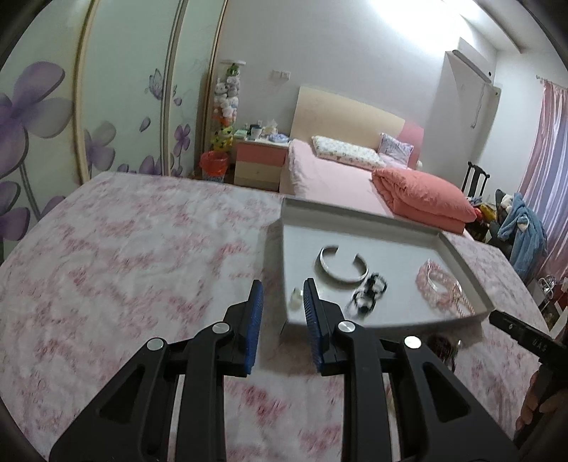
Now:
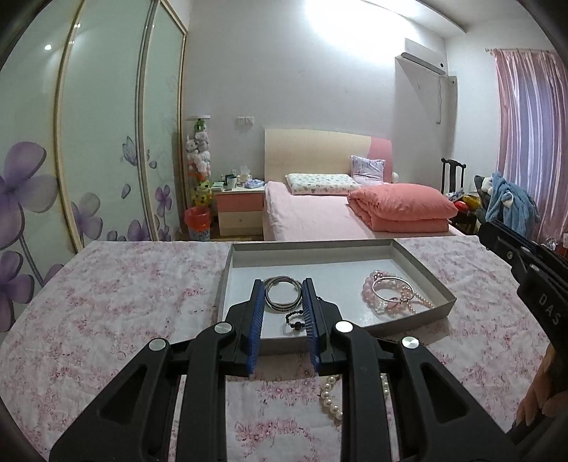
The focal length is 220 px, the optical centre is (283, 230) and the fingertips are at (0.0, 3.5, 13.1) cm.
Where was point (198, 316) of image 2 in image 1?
[243, 282]
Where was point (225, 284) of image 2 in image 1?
[282, 244]
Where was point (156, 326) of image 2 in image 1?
[184, 291]
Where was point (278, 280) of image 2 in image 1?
[334, 250]
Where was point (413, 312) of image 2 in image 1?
[459, 312]
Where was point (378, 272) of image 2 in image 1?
[431, 262]
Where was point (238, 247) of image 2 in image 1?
[287, 201]
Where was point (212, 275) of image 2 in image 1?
[256, 230]
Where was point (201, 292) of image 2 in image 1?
[244, 250]
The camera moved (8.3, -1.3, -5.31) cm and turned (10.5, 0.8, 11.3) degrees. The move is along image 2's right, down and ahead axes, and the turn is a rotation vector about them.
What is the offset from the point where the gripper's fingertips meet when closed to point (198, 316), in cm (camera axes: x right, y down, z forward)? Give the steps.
Match in image 1: (243, 282)
Lens distortion: too large to triangulate
Depth ≈ 25.9 cm
Right of the camera ≈ -11.1 cm
Down from the camera ≈ 11.3 cm
Offset = (right, down, depth) − fingertips = (-11.1, 11.3, 25.9) − (0.0, 3.5, 13.1) = (-11.1, 7.8, 12.8) cm
If I closed now, would that point be between the fingertips? no
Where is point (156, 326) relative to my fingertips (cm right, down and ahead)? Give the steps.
Match in image 1: (184, 291)
Lens distortion: too large to triangulate
Depth ≈ 23.1 cm
Right of the camera ≈ -16.5 cm
Down from the camera ≈ 12.5 cm
Offset = (right, down, depth) − fingertips = (-16.5, 12.5, 23.1) − (0.0, 3.5, 13.1) = (-16.5, 9.0, 10.0) cm
If I closed now, would that point be between the fingertips? no
